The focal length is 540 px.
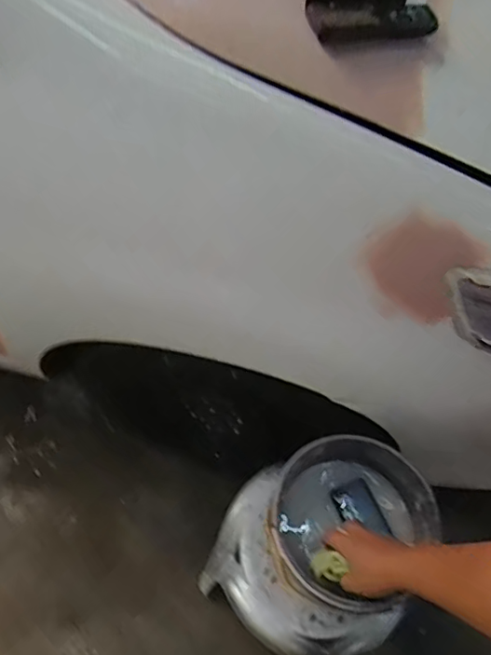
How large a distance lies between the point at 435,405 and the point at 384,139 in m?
0.426

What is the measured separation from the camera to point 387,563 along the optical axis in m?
0.623

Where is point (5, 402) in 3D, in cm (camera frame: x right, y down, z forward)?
(-71.9, 22.6, 161.9)

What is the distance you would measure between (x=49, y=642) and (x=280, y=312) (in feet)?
3.373

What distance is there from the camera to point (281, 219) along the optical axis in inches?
28.42

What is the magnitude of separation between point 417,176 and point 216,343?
0.429 m

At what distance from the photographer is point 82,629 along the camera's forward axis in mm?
1308

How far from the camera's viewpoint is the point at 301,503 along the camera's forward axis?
2.900ft

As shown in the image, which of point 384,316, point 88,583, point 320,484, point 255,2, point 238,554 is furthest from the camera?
point 88,583

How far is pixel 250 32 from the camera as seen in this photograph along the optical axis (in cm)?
60.9

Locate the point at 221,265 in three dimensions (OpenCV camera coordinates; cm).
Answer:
(-3.8, -9.7, 83.9)

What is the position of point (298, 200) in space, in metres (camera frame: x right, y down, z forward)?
(0.067, -0.159, 0.681)

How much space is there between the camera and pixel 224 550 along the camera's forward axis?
102.5 centimetres

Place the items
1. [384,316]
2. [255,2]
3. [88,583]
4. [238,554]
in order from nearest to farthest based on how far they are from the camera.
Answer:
[255,2] < [384,316] < [238,554] < [88,583]

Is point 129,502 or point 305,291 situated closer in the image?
point 305,291

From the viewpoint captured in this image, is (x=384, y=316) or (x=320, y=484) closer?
(x=384, y=316)

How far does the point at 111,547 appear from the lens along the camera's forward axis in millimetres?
1417

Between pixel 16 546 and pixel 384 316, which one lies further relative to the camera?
pixel 16 546

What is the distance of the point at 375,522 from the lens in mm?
858

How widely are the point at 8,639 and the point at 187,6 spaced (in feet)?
4.495

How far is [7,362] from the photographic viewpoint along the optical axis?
1.131 m

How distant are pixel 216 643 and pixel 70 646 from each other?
361 mm

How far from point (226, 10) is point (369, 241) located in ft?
1.010
